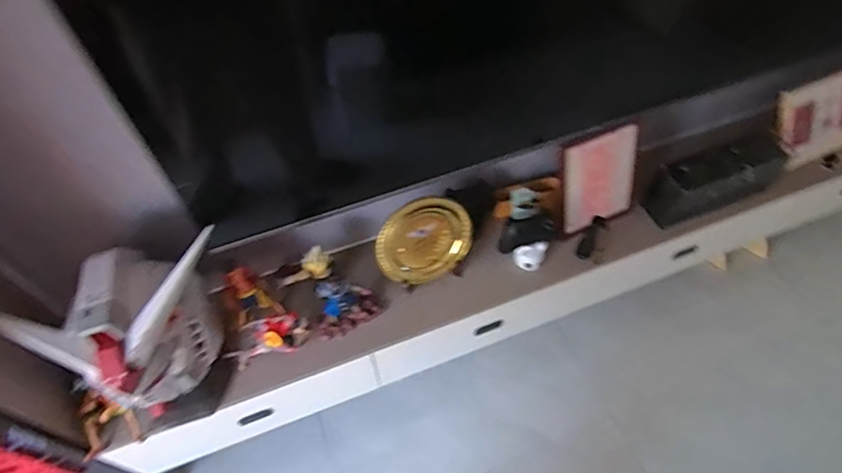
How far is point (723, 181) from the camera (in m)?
1.264
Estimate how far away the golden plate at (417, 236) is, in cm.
116.6
